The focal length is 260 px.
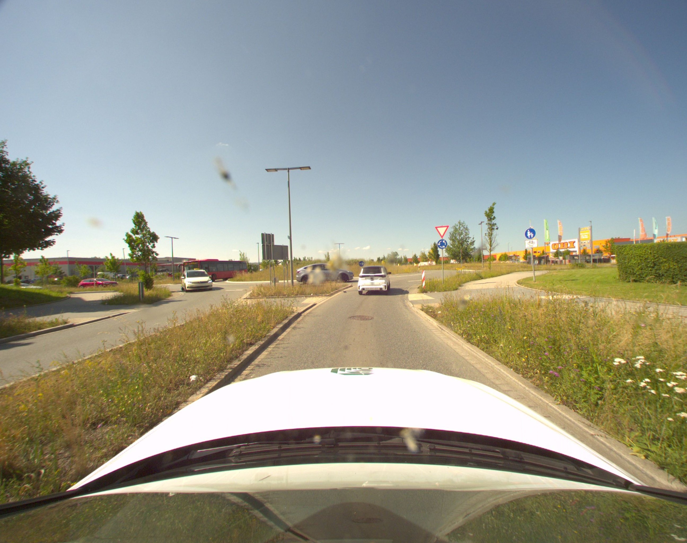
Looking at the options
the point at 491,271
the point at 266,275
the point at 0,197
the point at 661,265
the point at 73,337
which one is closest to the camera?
the point at 73,337

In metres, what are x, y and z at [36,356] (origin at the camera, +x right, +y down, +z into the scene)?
(-6.26, 1.71, 5.15)

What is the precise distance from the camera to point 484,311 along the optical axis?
199 inches

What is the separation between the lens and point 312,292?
43.3 feet

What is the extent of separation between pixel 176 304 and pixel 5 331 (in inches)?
214

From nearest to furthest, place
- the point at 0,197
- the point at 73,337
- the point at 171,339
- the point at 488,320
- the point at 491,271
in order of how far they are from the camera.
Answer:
the point at 171,339 → the point at 488,320 → the point at 73,337 → the point at 0,197 → the point at 491,271

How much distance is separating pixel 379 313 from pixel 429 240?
8.71 meters

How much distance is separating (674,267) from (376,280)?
11351 mm

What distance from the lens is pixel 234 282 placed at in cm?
2824

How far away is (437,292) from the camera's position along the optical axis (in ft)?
41.1

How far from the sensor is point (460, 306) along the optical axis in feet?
20.5

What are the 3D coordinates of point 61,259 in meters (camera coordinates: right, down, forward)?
(-84.36, -2.87, 75.64)

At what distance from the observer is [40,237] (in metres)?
13.5

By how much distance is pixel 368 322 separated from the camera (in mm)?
7030

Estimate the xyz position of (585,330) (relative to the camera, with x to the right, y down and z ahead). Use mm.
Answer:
(3517, 889, 3808)

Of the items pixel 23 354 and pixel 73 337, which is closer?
pixel 23 354

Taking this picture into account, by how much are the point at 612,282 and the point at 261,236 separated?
17447 millimetres

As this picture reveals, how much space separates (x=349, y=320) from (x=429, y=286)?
7.60m

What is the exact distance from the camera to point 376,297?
12158mm

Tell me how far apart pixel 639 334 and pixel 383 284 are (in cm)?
992

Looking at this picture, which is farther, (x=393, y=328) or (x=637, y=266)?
(x=637, y=266)

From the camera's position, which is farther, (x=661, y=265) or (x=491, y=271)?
(x=491, y=271)

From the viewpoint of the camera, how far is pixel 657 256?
10186mm
